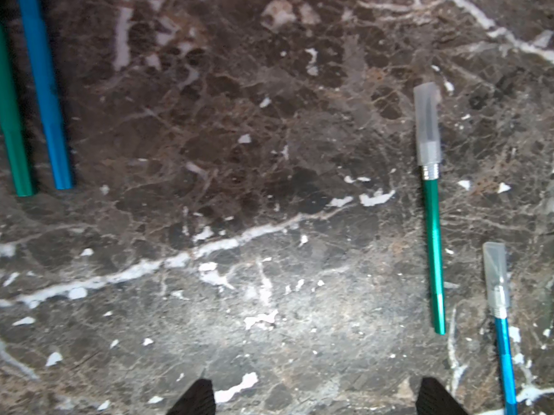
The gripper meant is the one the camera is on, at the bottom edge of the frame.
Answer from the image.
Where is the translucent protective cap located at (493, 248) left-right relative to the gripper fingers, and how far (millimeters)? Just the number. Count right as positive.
114

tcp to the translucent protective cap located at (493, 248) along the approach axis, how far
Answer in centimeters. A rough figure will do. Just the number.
10

